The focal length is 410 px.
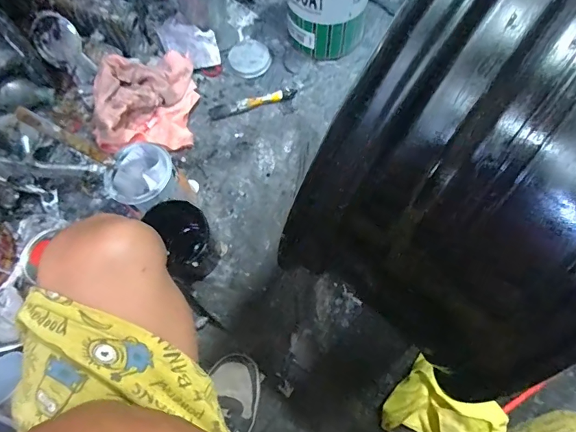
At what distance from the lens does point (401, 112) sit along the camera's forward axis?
0.31m

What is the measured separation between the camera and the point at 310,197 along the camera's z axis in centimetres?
35.1

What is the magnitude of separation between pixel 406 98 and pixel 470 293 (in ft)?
0.55

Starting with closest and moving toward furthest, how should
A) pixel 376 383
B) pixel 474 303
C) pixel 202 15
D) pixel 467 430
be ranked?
pixel 474 303
pixel 467 430
pixel 376 383
pixel 202 15

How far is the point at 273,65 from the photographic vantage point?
2.828 feet

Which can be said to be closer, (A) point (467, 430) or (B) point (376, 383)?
(A) point (467, 430)

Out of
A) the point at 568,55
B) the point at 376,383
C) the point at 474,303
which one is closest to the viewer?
the point at 568,55

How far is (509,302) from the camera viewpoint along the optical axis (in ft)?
1.04

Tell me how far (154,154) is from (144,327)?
378 mm

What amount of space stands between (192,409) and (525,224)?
308 mm

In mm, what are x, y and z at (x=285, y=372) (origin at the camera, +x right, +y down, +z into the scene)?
(-4, 259, 672)

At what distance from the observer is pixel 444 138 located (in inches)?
12.19

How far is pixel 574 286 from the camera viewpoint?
28.4cm

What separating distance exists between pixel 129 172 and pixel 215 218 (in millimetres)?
169

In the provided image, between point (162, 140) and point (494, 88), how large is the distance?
62.2 cm

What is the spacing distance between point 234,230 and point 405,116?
18.74 inches

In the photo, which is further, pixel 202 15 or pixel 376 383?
pixel 202 15

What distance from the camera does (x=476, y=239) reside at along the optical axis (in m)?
0.32

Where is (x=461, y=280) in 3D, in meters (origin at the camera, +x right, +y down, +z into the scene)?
(0.145, 0.054, 0.338)

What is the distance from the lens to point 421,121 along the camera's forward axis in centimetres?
31.0

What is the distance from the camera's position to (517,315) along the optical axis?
0.31 metres

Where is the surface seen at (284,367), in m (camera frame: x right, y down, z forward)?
(-0.006, 0.253, 0.674)

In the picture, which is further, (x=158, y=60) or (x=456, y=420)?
(x=158, y=60)
